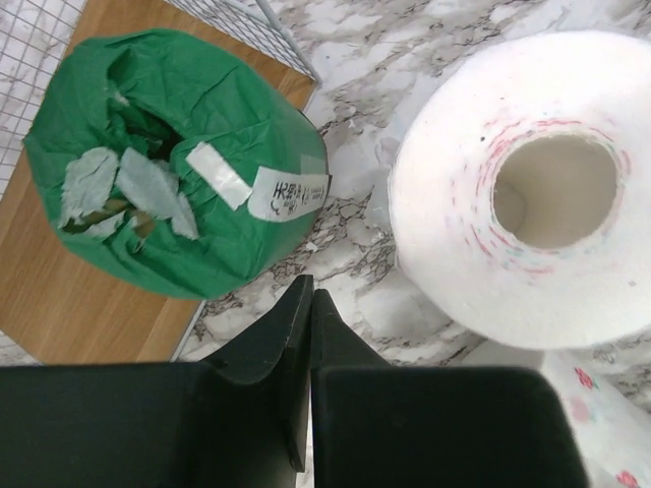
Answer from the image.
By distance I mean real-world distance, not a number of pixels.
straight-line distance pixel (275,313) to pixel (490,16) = 9.4 inches
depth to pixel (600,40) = 5.1 inches
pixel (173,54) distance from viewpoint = 5.9 inches
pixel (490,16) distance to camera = 9.6 inches
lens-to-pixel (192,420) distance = 1.3 inches
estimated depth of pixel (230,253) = 6.0 inches
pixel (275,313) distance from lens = 4.5 inches
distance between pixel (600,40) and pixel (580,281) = 3.2 inches
